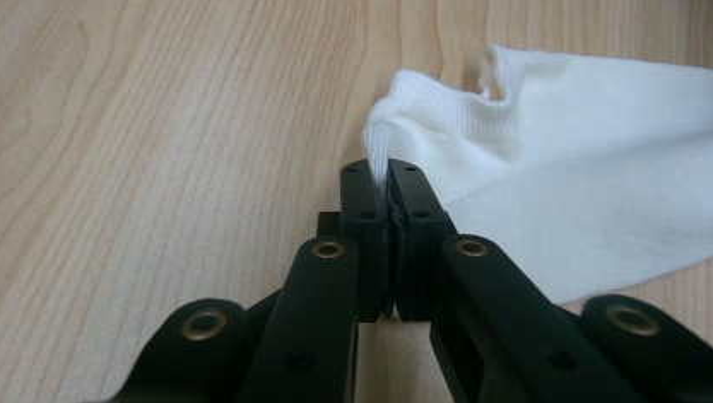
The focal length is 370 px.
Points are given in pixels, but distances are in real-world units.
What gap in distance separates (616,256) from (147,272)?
0.424 ft

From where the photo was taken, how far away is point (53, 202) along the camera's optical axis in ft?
0.358

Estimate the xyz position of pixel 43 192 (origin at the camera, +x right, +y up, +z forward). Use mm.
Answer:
(-94, 3, 110)

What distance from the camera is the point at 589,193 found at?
10.1cm

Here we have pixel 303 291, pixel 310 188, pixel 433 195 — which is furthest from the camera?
pixel 310 188

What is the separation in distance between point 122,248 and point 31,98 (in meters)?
0.062

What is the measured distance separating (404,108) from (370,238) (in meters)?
0.043

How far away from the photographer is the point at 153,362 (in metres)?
0.052

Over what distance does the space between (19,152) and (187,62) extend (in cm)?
5.8

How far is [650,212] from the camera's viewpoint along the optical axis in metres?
0.098

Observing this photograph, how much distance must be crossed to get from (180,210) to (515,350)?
0.319ft

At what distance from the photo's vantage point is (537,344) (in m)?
0.052

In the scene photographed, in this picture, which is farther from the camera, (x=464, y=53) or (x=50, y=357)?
(x=464, y=53)

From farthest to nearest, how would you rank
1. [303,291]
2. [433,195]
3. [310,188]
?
1. [310,188]
2. [433,195]
3. [303,291]

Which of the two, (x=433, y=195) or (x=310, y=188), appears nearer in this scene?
(x=433, y=195)

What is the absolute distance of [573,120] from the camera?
0.110 meters

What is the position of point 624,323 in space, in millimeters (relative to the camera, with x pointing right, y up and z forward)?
(41, -19, 56)

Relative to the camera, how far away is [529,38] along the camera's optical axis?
13.6 cm

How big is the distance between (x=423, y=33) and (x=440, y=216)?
85 mm

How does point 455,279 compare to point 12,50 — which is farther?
point 12,50

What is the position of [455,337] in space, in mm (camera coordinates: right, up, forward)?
(19, -26, 72)

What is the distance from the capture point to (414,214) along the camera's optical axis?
0.082m

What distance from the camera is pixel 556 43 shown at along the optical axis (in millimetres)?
136
